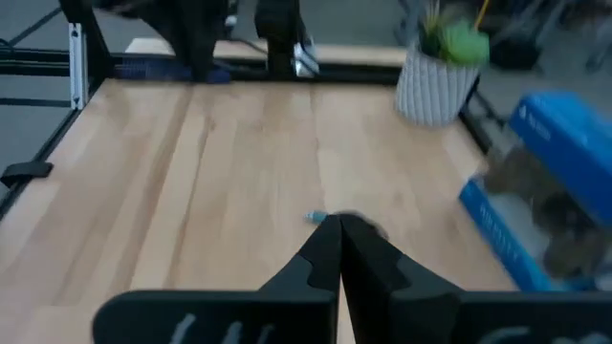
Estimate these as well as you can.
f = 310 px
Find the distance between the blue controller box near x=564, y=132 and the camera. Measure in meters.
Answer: I'd estimate 0.305 m.
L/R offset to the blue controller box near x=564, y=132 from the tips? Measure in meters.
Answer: Roughly 0.247 m to the right.
